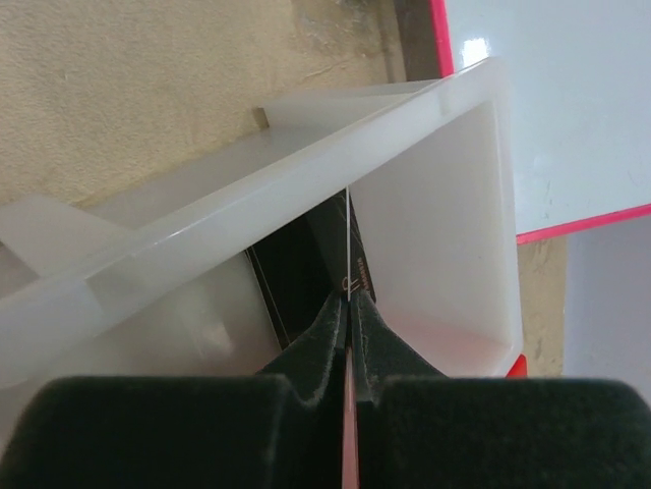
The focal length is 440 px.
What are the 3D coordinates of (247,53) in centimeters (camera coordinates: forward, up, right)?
(16.0, 6.8, -2.7)

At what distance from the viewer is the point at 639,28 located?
0.578 ft

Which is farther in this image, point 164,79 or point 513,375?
point 513,375

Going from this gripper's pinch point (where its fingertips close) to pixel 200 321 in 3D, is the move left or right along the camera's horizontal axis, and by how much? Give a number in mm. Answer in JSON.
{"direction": "left", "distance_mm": 53}

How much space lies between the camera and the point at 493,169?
0.14 m

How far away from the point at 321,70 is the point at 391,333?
12.5cm

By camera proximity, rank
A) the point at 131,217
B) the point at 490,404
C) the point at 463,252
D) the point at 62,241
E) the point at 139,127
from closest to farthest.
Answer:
the point at 490,404, the point at 62,241, the point at 131,217, the point at 139,127, the point at 463,252

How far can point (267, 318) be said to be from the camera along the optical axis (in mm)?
185

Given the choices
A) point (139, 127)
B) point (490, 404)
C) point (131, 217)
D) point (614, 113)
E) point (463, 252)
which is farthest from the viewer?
point (614, 113)

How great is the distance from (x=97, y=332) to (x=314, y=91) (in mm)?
140

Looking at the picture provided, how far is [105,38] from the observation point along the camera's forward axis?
0.13 m

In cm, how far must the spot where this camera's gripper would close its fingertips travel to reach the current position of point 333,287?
5.0

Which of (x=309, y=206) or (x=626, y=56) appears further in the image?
(x=626, y=56)

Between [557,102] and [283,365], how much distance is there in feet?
0.58

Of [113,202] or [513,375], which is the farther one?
[513,375]

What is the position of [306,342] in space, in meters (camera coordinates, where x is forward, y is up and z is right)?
(0.095, -0.021, -0.004)

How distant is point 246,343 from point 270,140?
0.08 m

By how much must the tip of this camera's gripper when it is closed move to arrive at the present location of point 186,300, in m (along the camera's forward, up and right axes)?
(0.010, -0.002, -0.057)

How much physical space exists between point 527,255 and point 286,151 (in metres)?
0.30

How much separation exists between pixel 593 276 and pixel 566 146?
0.33 meters

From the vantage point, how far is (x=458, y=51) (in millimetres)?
183

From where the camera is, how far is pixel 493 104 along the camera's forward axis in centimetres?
13.1

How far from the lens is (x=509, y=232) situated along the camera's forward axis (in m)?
0.15

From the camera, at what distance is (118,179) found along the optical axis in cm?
13.8

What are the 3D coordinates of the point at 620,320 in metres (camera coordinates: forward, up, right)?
(0.458, -0.083, 0.323)

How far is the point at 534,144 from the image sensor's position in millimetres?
197

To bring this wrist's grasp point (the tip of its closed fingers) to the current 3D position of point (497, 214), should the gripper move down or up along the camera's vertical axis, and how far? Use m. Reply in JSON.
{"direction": "up", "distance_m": 0.028}
